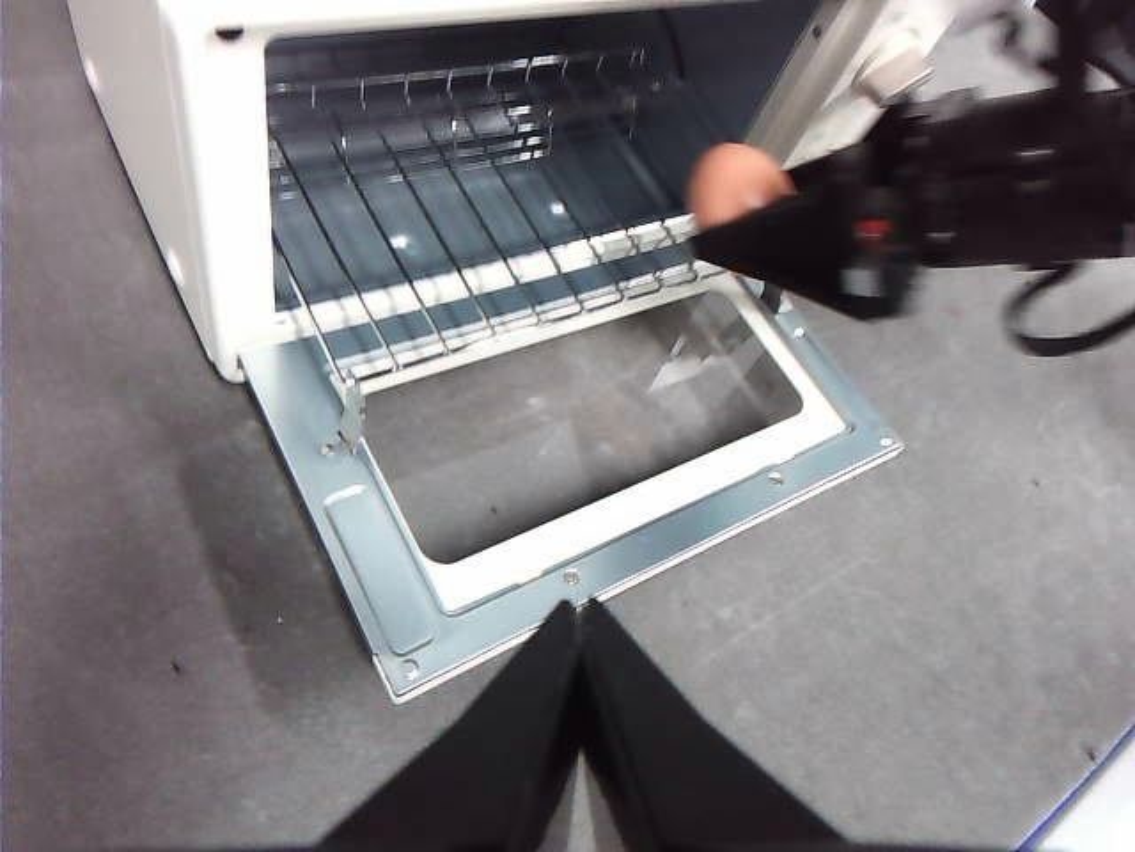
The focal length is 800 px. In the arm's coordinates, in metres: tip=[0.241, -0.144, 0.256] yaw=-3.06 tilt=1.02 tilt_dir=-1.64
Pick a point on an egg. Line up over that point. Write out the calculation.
Egg: at (736, 178)
Where the gripper would land: below the picture
Offset right in the picture: about 0.085 m
Offset up in the picture: about 0.239 m
Picture right, in the arm's axes = (cos(yaw), sin(yaw)) = (cos(-3.06), sin(-3.06)) = (-0.997, -0.082)
Picture up, in the arm's axes = (-sin(yaw), cos(yaw)) = (0.082, -0.997)
Move = offset right * picture right + offset up * picture up = 0.085 * (-0.997, -0.082) + 0.239 * (0.082, -0.997) = (-0.065, -0.245) m
Target = tip + move = (0.241, -0.144) + (-0.065, -0.245) = (0.176, -0.389) m
Length of the move = sqrt((-0.065)^2 + (-0.245)^2) = 0.253 m
Lined up already (within 0.02 m)? 0.253 >= 0.02, so no
